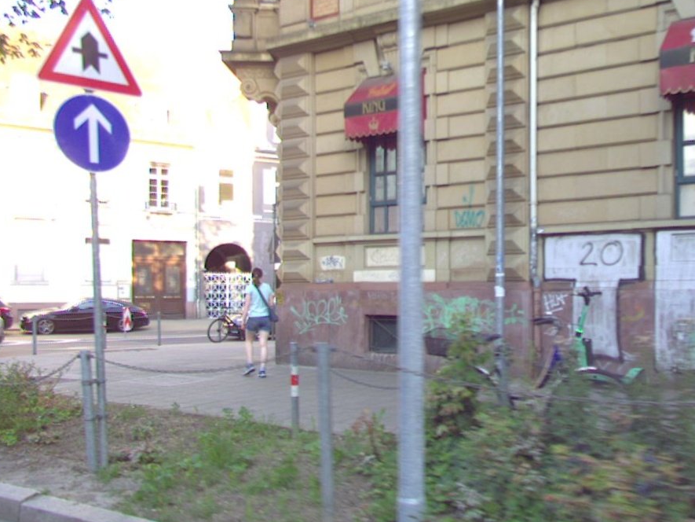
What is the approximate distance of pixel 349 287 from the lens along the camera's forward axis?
12.1m

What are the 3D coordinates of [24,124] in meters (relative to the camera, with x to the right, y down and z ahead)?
(-13.32, -5.51, 35.81)

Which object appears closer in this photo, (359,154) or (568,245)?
(568,245)

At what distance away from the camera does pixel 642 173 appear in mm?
9227

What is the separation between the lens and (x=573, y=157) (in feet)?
32.3

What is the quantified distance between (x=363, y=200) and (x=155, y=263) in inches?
1112

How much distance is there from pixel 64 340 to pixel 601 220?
21.8 meters

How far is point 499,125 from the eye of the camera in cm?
1043

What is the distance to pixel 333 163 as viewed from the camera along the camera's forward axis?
12561 mm

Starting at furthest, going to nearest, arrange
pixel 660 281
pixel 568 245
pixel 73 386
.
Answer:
pixel 73 386 → pixel 568 245 → pixel 660 281

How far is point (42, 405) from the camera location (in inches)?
339

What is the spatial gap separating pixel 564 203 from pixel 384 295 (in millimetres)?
3068

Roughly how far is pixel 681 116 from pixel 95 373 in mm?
9665

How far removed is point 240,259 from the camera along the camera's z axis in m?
46.1

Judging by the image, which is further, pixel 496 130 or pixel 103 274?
pixel 103 274

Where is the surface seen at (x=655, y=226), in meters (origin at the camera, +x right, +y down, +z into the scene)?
(3.68, -0.42, 8.98)

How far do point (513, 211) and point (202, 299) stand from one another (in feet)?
101

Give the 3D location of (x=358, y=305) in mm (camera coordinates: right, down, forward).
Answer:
(191, 652, 11907)

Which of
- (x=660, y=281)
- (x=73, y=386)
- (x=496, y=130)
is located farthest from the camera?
(x=73, y=386)

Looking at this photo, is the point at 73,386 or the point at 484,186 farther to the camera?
the point at 73,386

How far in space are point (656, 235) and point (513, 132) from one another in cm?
237

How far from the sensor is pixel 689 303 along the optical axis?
28.5 ft

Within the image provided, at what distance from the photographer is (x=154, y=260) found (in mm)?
38824
